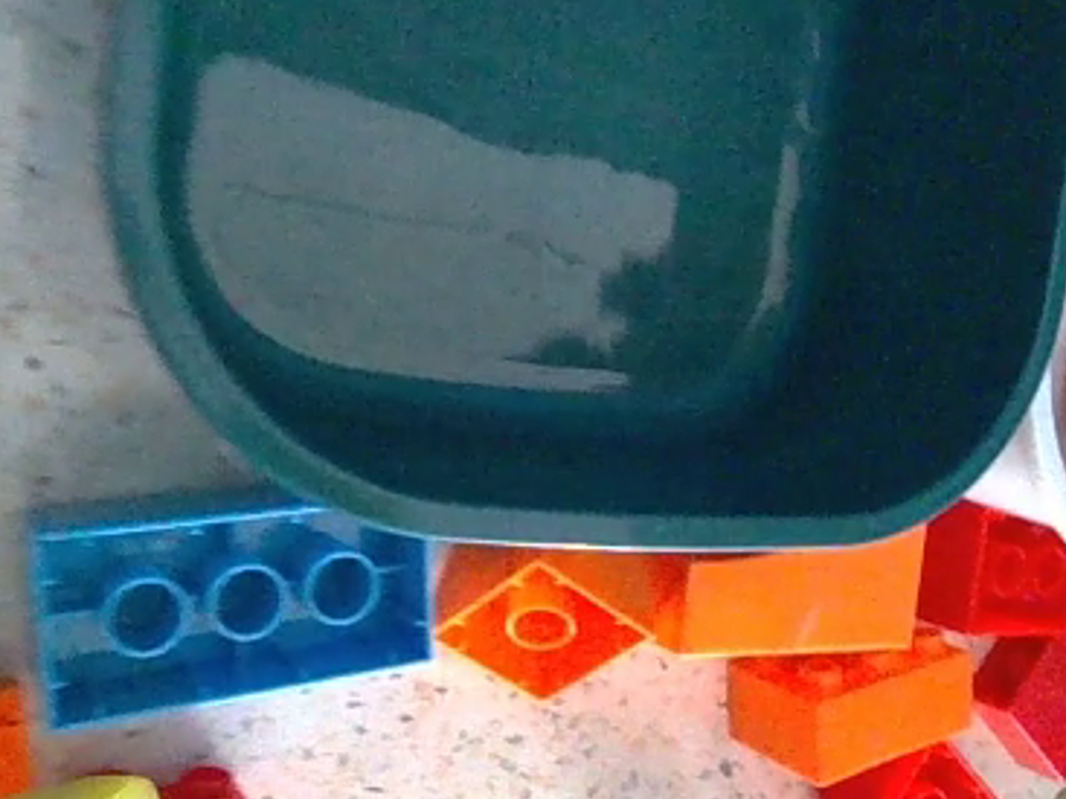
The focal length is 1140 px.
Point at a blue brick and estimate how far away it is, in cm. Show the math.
Position in the image: (175, 602)
Opposite edges: (34, 620), (428, 584)
Apparent size = √((428 − 34)² + (620 − 584)²) = 396 px
Real size ≈ 6.3 cm
Distance from the camera = focal length × real size ÷ apparent size = 1140 × 6.3 ÷ 396 = 18.1 cm
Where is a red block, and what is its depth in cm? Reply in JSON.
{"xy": [1041, 690], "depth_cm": 30.4}
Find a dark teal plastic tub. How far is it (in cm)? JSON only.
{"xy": [602, 94], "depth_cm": 22.6}
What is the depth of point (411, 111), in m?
0.21
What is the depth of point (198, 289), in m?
0.19
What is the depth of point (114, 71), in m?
0.13
